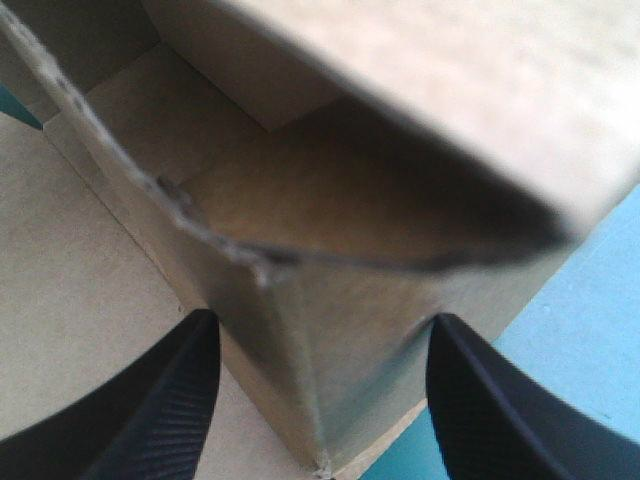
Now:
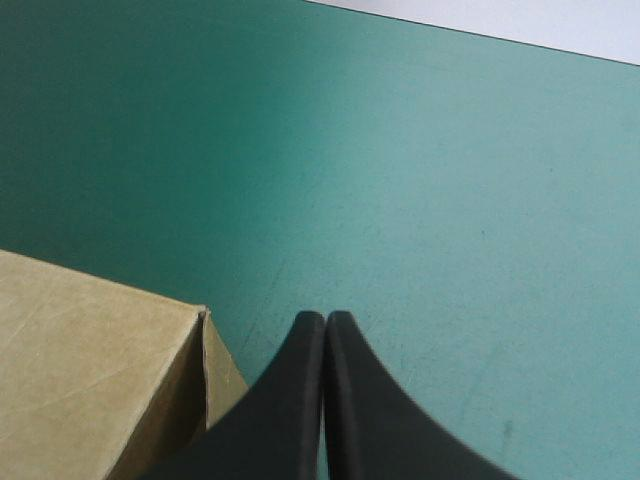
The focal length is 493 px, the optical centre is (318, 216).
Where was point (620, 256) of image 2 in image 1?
out of view
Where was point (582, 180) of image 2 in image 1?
out of view
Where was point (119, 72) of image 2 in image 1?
out of view
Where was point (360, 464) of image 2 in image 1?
on the gripper
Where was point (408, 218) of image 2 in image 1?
out of view
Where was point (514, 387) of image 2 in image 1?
out of view
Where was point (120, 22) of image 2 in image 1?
out of view
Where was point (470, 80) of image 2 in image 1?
out of view
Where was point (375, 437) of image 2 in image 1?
on the gripper
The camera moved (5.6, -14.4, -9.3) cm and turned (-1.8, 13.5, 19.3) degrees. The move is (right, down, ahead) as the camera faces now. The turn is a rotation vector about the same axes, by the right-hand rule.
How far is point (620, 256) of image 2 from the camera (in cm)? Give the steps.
Same point in image 1: out of view, so can't triangulate
Estimated depth ≈ 39.3 cm
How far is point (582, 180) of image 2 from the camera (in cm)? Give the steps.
Same point in image 1: out of view, so can't triangulate
Estimated depth ≈ 42.2 cm
